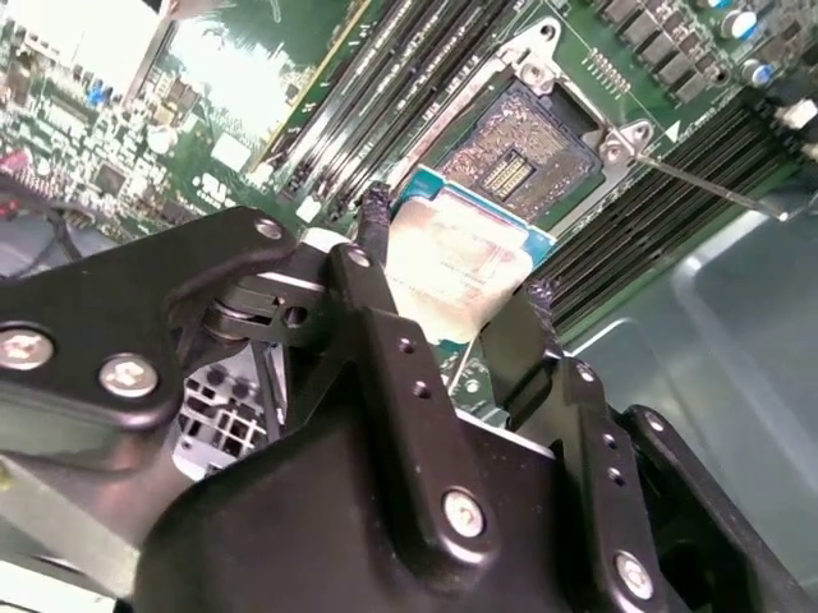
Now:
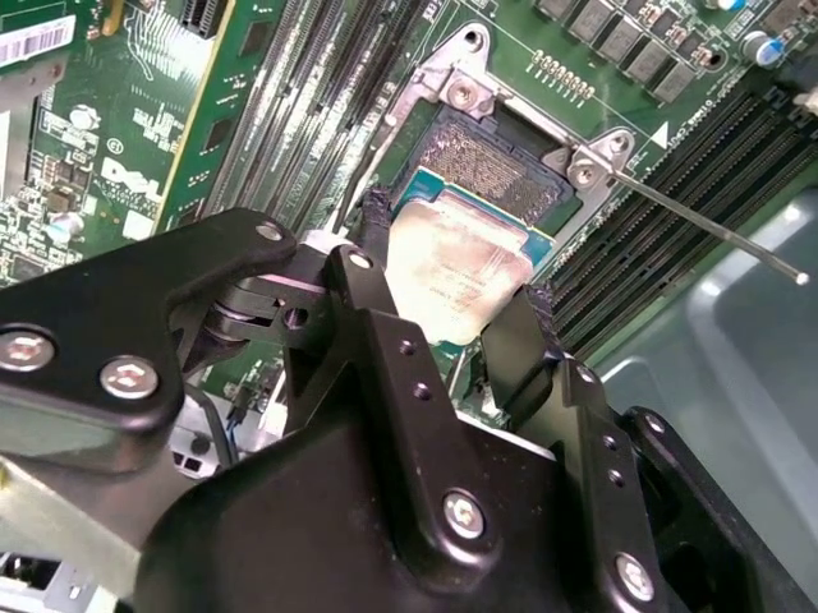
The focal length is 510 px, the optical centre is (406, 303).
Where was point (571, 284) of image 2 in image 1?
[584, 248]
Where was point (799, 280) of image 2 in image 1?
[780, 218]
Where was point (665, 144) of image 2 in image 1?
[675, 139]
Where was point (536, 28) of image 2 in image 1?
[596, 30]
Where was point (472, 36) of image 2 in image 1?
[546, 29]
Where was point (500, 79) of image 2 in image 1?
[560, 67]
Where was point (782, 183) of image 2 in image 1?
[756, 182]
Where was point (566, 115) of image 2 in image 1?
[605, 104]
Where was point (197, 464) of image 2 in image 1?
[212, 393]
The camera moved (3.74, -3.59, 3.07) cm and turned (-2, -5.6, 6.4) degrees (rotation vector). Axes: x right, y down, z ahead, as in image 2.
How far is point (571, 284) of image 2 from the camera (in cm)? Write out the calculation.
Match in image 1: (584, 248)
Lens distortion: small
Without the rotation = (584, 248) rotated by (2, 5.6, -6.4) degrees = (634, 204)
Disparity in y = 204 - 284 = -80 px
Pixels from centre = 204 - 303 = -99 px
Depth = (focal length * move down - pixels from centre * move ahead) / disparity = (510 * (-3.59) - (-99) * 3.07) / (-80) = (-1830.9 - (-303.93)) / (-80) = -1526.97 / (-80) = 19.1 cm
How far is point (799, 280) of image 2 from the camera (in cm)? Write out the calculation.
Match in image 1: (780, 218)
Lens distortion: small
Without the rotation = (780, 218) rotated by (2, 5.6, -6.4) degrees = (852, 144)
Disparity in y = 144 - 280 = -136 px
Pixels from centre = 144 - 303 = -159 px
Depth = (focal length * move down - pixels from centre * move ahead) / disparity = (510 * (-3.59) - (-159) * 3.07) / (-136) = (-1830.9 - (-488.13)) / (-136) = -1342.77 / (-136) = 9.9 cm
